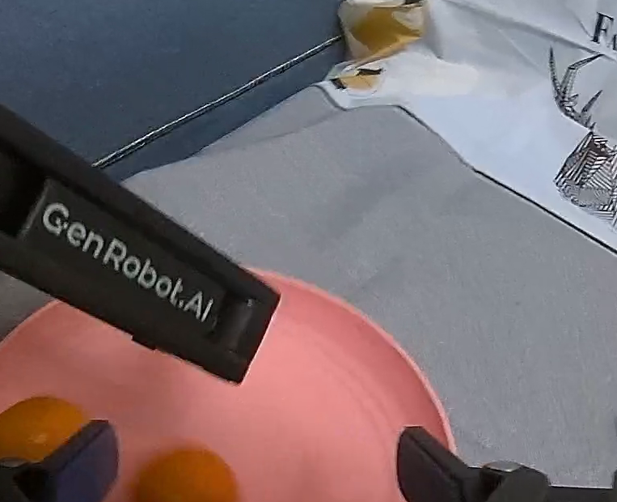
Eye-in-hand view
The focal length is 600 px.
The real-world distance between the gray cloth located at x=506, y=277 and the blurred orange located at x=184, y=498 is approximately 23.5 cm.
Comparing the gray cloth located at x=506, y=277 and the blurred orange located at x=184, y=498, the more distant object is the gray cloth.
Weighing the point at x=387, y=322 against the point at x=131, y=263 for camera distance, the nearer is the point at x=131, y=263.
